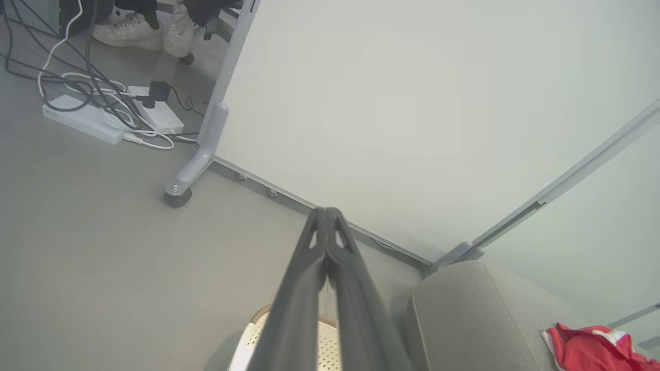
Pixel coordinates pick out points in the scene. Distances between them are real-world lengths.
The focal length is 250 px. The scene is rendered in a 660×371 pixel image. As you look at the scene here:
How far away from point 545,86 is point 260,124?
74.3 cm

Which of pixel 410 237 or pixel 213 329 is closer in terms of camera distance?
pixel 213 329

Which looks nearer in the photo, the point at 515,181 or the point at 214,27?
the point at 515,181

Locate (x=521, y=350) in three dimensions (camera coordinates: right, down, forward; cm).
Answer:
(36.4, 29.6, 46.2)

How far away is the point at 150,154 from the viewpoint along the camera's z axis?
74.4 cm

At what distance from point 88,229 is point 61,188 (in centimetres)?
12.9

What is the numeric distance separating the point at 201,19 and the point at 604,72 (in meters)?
1.39

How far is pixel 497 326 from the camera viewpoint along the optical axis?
51.2 cm

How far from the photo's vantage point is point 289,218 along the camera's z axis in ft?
2.88

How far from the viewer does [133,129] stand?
0.74 m

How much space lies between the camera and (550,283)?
1.08 metres

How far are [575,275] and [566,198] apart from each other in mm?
487

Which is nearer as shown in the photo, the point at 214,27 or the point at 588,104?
the point at 588,104

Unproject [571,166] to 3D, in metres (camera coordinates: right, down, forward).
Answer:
(0.733, -0.092, 0.738)

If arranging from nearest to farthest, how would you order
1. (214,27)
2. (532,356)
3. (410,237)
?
(532,356), (410,237), (214,27)

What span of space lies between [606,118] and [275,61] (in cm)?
88.7

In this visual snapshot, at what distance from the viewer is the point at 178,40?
1121 millimetres

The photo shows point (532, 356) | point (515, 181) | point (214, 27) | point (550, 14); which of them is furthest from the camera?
point (214, 27)

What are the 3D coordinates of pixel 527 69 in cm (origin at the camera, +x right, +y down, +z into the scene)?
(47.3, -30.6, 58.5)

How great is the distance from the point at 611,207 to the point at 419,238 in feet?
2.13

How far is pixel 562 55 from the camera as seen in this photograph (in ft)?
1.83

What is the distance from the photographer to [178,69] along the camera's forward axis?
1.19 m

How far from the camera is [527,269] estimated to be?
1031mm
